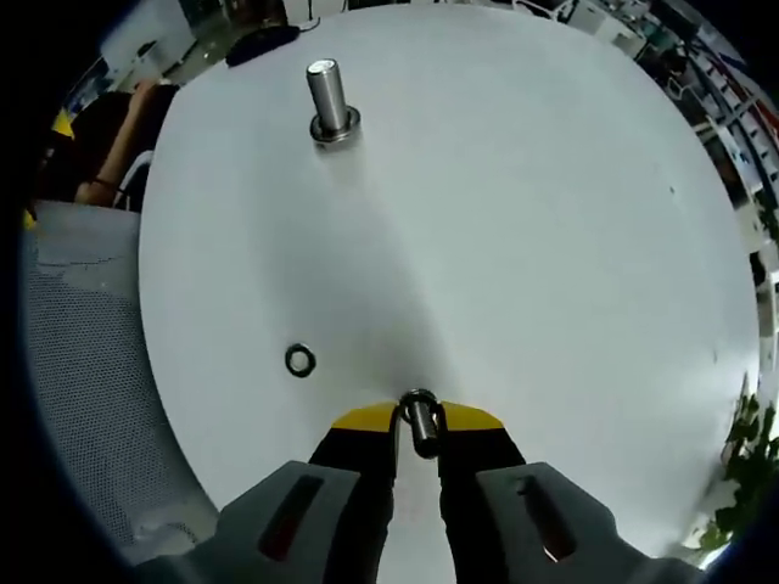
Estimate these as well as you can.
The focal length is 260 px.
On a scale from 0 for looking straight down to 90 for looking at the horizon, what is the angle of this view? 10°.
